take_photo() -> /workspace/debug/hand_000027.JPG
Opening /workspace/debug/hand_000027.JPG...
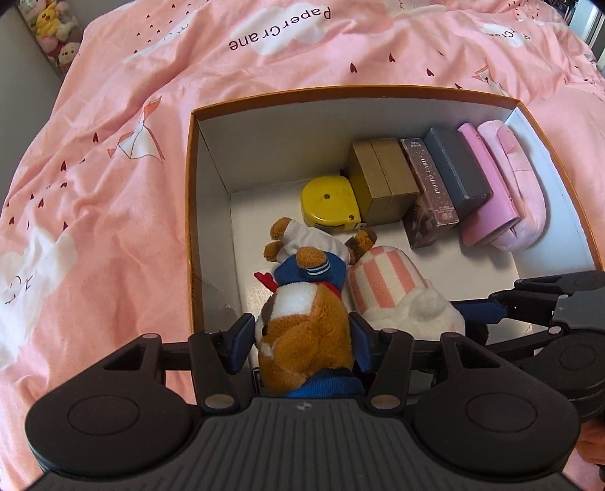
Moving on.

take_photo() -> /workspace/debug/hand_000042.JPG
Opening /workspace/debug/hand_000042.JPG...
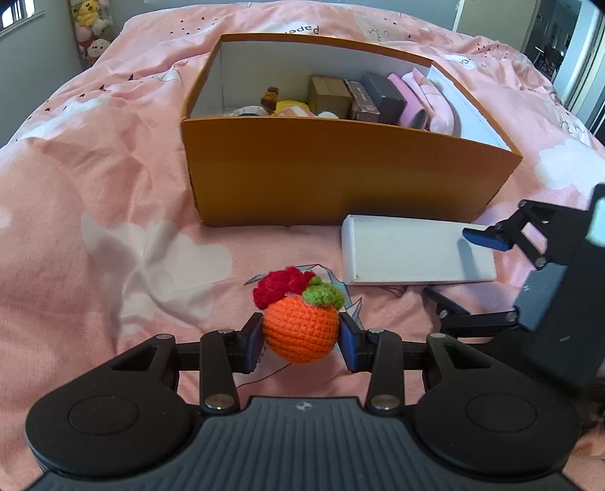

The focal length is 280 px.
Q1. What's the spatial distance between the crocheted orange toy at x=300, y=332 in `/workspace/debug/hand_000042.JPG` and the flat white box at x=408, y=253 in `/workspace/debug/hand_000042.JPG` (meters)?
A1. 0.126 metres.

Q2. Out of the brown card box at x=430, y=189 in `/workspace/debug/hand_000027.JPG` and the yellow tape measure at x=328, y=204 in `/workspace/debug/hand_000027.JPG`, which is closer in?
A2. The brown card box.

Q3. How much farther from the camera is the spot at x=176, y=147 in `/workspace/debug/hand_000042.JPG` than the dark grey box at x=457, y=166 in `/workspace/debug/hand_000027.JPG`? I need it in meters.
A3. 0.065 metres.

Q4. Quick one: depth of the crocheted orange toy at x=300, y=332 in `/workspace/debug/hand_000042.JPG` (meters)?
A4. 0.126 metres.

